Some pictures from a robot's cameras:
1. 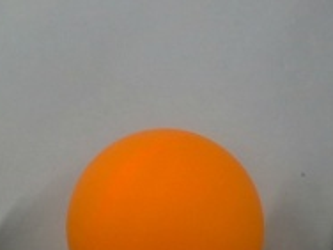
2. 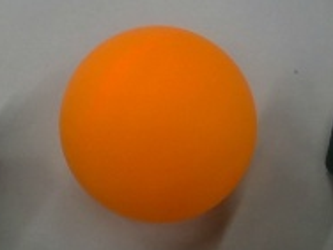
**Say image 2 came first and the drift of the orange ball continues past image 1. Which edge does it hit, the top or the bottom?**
the bottom

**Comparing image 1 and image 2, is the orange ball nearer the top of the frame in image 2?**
yes

